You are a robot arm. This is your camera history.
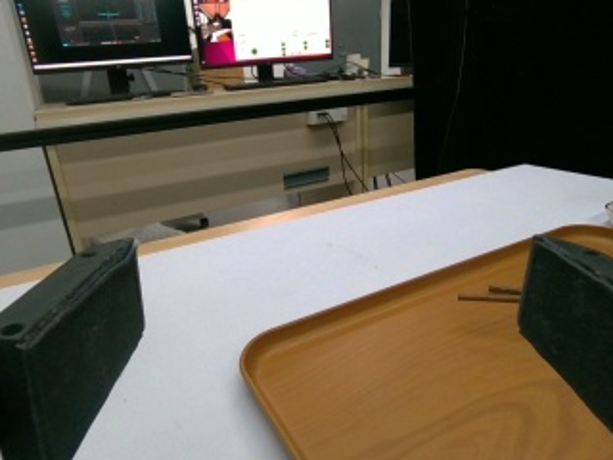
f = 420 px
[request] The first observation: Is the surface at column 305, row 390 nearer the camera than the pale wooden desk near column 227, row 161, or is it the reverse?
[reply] the surface at column 305, row 390
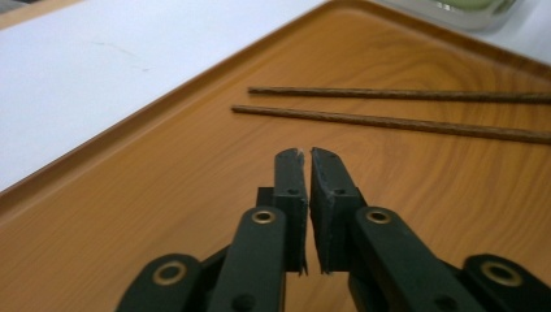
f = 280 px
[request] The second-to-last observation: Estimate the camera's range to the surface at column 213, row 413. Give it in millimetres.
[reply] 232 millimeters
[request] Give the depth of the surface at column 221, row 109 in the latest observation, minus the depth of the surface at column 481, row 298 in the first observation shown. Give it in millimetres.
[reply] -93 millimeters
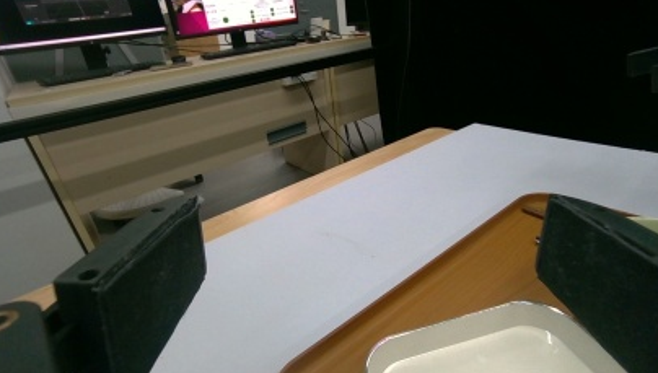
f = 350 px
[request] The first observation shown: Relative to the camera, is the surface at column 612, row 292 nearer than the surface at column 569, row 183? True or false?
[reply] true
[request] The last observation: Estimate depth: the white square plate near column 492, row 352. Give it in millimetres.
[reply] 247 millimeters
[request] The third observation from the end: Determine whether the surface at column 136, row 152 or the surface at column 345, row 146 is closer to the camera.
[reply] the surface at column 136, row 152
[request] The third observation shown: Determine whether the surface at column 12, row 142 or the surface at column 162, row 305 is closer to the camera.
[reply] the surface at column 162, row 305
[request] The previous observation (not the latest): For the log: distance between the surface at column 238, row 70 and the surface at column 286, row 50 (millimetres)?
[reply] 52 millimeters
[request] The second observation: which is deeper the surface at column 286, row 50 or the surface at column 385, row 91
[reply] the surface at column 286, row 50
